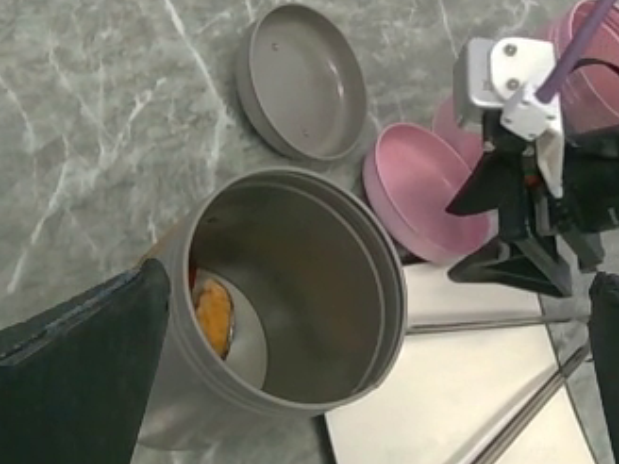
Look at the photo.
Tell me how far into the scene pixel (253,146) sits, measured from the camera. Answer in centimeters.
51.3 centimeters.
For this image, determine the depth of pixel (542,151). Answer in centimeters.
34.8 centimeters.
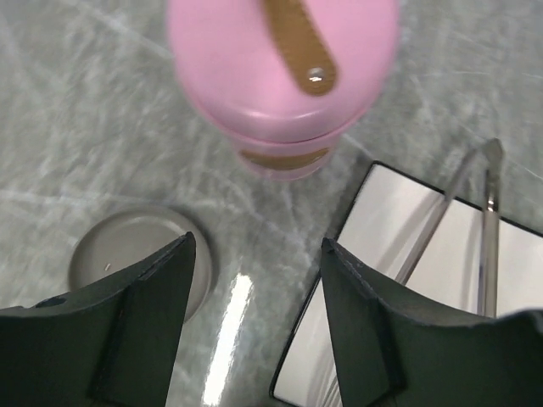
Tell me how far into the scene pixel (81,65) sits, measured from the camera. Answer in centimeters.
31.9 centimeters.
For this image, determine the depth of pixel (165,211). Answer in centimeters.
30.4 centimeters.
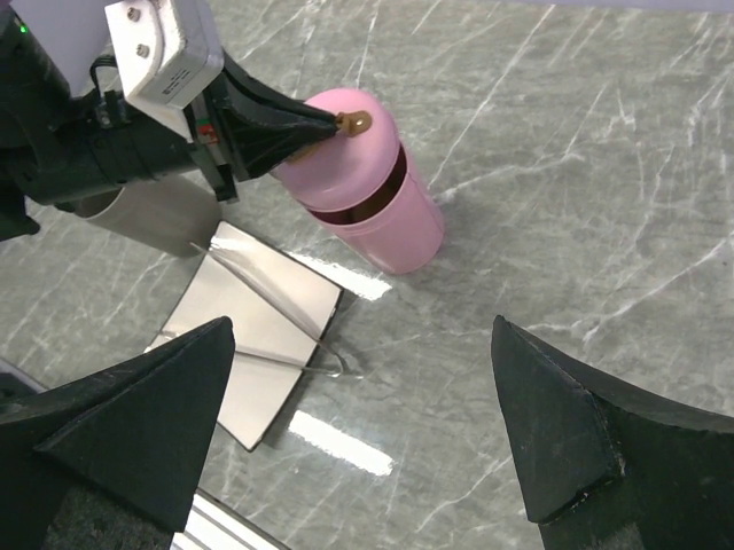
Tell me how far into the scene pixel (500,431) sits, measured from the camera. Answer in centimeters.
44.9 centimeters.
For this image, determine the depth of pixel (647,107). Answer in centimeters.
48.2 centimeters.
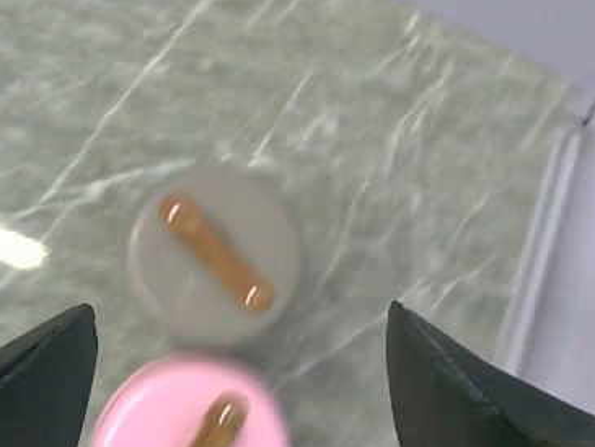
Tell me how far into the scene pixel (465,136) sits, measured from the camera. Answer in centimeters.
59.6 centimeters.
For this image, determine the depth of pixel (160,403). Answer in centimeters.
33.5 centimeters.
